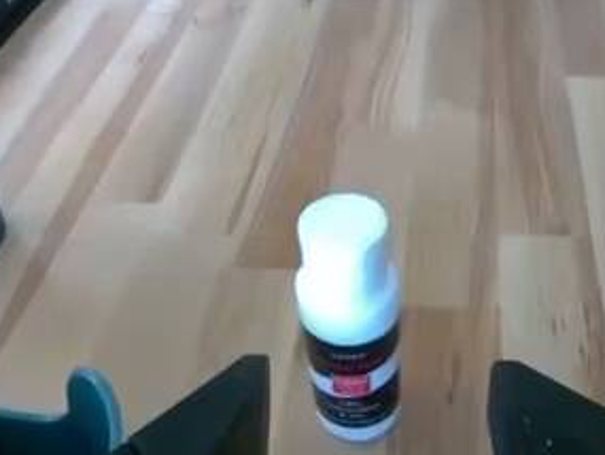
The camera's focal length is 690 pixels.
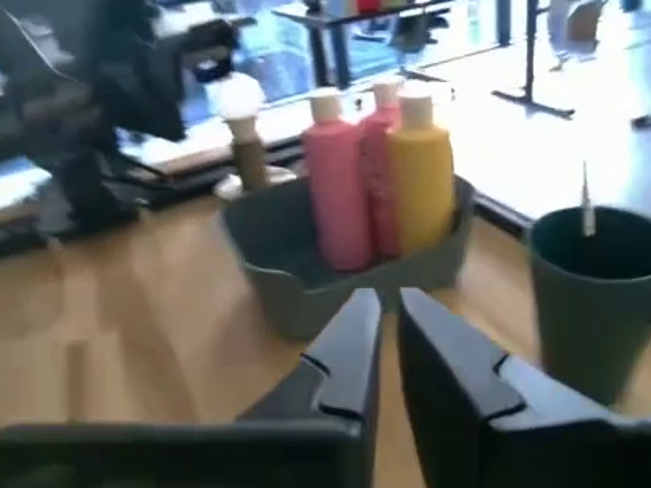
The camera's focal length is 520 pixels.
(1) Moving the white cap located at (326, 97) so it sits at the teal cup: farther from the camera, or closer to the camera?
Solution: closer
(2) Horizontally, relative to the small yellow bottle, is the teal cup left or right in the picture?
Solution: right
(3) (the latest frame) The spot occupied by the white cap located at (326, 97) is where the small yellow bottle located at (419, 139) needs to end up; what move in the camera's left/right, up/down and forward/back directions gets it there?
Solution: left: 0.070 m; up: 0.038 m; forward: 0.032 m
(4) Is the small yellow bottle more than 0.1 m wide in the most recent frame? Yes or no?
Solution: no
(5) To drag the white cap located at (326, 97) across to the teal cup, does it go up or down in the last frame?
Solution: down
